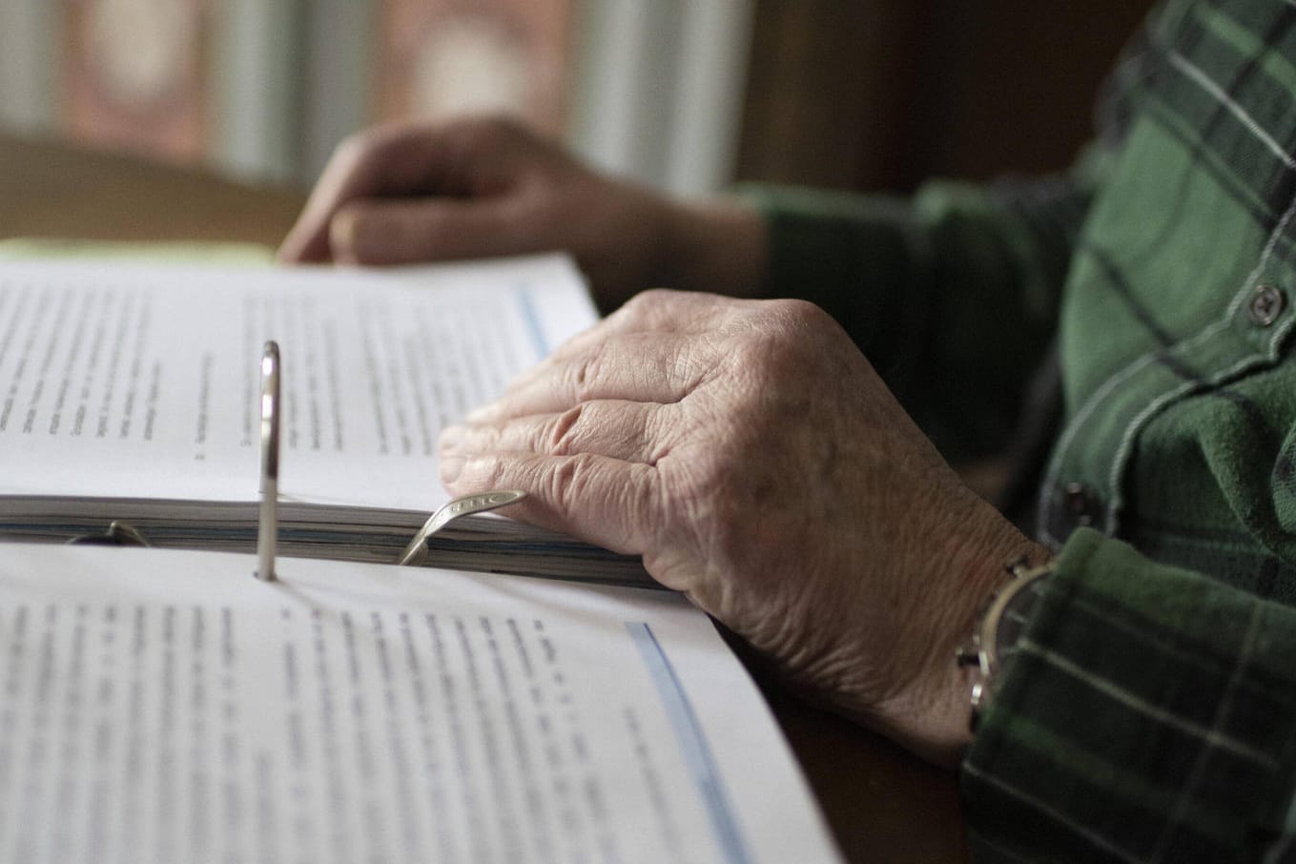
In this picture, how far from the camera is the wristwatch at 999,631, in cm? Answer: It's about 38.3 centimetres away.
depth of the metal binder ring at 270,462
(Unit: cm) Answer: Looks like 37.3 centimetres.
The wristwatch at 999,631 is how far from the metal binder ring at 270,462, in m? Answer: Estimated: 0.155 metres.
